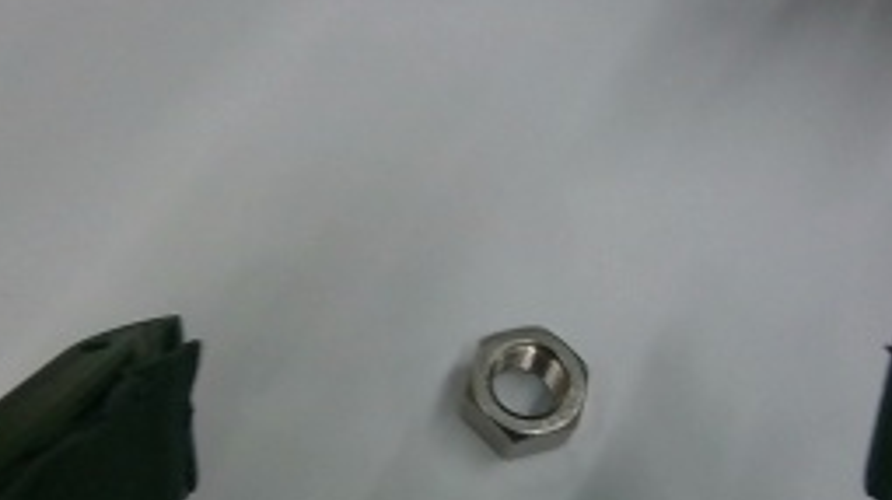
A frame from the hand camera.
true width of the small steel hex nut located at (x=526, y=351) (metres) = 0.022
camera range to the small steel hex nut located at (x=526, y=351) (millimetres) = 146
